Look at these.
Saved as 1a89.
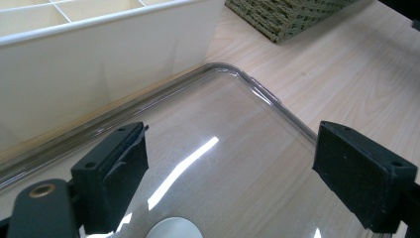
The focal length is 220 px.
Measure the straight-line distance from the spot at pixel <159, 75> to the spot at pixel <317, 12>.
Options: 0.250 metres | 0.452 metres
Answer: 0.250 metres
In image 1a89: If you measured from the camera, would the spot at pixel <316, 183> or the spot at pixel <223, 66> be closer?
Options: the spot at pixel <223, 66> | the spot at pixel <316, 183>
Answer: the spot at pixel <316, 183>
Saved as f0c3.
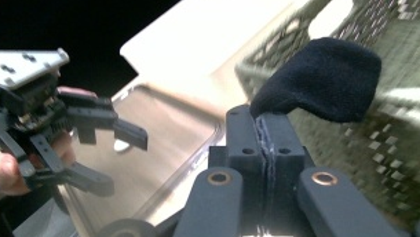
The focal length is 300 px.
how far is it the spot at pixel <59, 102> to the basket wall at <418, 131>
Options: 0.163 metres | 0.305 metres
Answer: 0.305 metres
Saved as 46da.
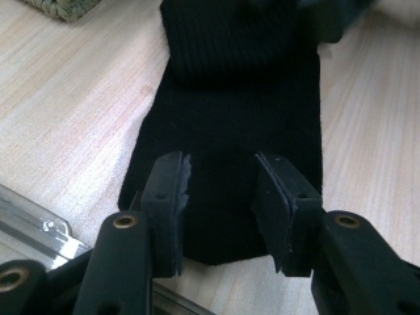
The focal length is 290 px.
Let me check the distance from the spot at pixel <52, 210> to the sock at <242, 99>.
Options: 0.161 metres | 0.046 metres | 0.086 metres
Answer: 0.086 metres
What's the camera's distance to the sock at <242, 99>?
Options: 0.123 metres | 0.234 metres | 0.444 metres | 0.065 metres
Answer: 0.123 metres
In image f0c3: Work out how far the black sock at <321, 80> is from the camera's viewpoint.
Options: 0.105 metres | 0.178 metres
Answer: 0.105 metres
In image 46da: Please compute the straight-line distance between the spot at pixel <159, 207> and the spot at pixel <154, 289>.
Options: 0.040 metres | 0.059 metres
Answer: 0.040 metres
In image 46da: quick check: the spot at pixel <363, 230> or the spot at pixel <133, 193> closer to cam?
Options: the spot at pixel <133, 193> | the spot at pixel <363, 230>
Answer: the spot at pixel <363, 230>
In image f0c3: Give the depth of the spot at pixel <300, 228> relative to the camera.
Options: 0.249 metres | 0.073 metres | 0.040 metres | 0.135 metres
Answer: 0.073 metres
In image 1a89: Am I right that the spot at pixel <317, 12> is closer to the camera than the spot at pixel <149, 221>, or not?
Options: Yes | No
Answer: No
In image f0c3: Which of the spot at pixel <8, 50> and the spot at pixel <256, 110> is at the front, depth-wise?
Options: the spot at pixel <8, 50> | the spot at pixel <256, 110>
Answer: the spot at pixel <256, 110>
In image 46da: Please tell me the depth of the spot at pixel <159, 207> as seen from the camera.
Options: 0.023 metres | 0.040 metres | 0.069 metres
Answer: 0.069 metres
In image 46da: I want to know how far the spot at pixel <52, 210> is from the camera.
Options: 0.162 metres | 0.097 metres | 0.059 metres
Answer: 0.097 metres
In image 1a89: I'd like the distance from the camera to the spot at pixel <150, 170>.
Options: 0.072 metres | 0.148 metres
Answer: 0.148 metres
